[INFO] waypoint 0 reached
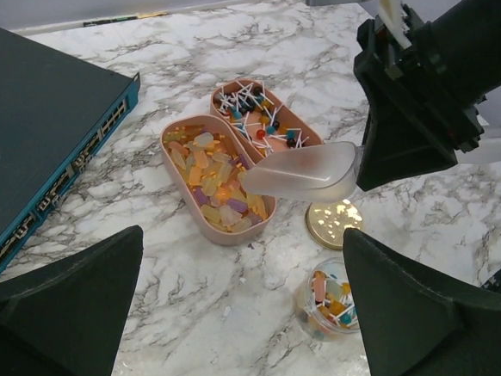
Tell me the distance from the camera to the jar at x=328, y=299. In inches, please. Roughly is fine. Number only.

15

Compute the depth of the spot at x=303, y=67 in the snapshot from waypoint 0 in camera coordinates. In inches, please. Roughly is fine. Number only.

26

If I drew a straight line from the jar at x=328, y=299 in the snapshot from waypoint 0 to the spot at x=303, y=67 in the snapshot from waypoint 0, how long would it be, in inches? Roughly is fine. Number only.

18

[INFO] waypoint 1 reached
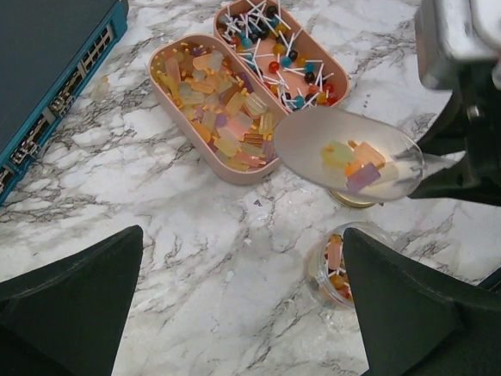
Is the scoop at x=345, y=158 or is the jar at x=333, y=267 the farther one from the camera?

jar

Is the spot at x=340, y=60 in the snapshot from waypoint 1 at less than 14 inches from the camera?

nope

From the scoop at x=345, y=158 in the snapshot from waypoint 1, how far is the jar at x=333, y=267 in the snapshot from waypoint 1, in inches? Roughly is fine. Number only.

6

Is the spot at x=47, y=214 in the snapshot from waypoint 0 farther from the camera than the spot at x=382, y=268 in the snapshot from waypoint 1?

yep

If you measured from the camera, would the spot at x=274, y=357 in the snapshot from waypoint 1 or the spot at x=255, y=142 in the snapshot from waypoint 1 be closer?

spot at x=274, y=357 in the snapshot from waypoint 1

